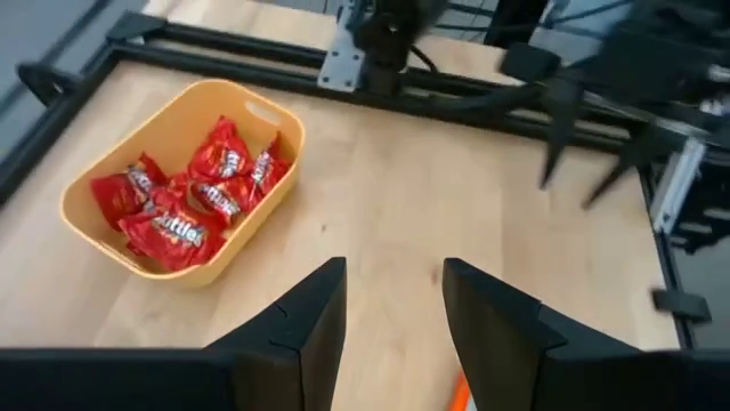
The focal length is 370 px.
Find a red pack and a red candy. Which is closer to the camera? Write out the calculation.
Red pack: pixel (120, 190), depth ≈ 33.9 cm
Red candy: pixel (221, 158), depth ≈ 39.1 cm
Comparison: 33.9 < 39.1
Closer to the camera: red pack
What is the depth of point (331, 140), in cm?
46.9
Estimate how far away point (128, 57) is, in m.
0.50
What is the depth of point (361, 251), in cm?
39.5
